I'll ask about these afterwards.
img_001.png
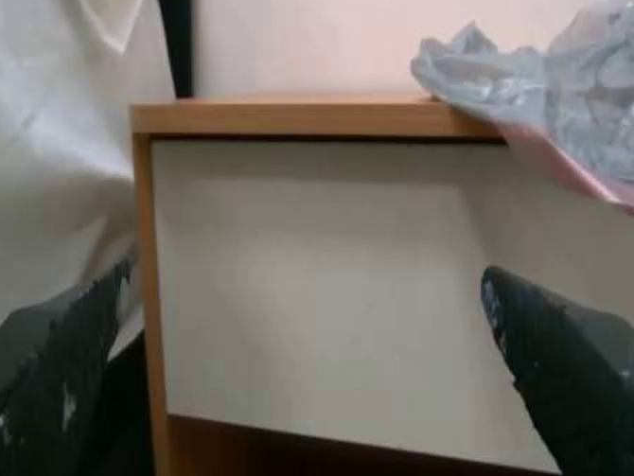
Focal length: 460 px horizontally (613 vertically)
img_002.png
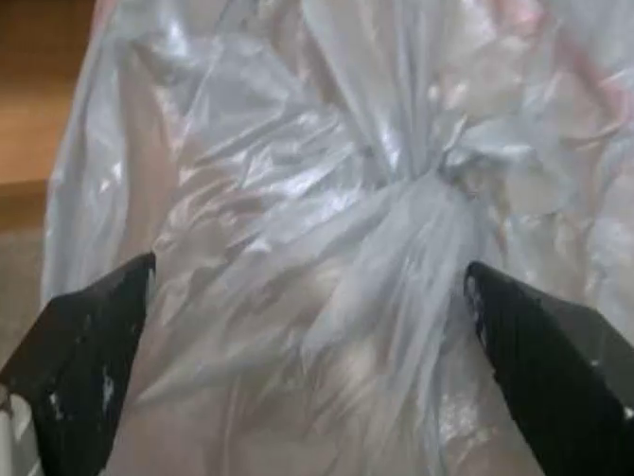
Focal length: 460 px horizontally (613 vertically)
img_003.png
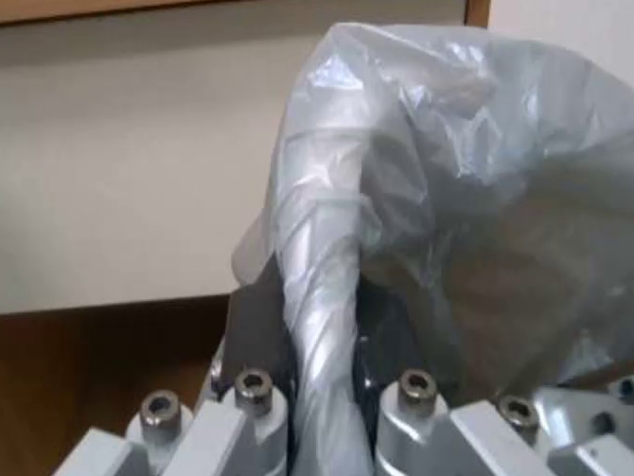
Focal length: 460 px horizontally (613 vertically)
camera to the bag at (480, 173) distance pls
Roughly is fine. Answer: Approximately 14 cm
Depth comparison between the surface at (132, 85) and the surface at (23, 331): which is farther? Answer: The surface at (23, 331)
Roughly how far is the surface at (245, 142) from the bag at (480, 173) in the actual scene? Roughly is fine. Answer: Approximately 16 cm
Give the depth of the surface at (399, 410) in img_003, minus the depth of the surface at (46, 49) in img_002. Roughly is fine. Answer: -33 cm
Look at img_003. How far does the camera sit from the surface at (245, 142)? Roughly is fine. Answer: Approximately 27 cm
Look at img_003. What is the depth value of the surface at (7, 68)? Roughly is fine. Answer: Approximately 24 cm
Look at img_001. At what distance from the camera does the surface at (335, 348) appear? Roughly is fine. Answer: Approximately 27 cm
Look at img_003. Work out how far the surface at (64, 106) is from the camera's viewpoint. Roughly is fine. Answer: Approximately 25 cm
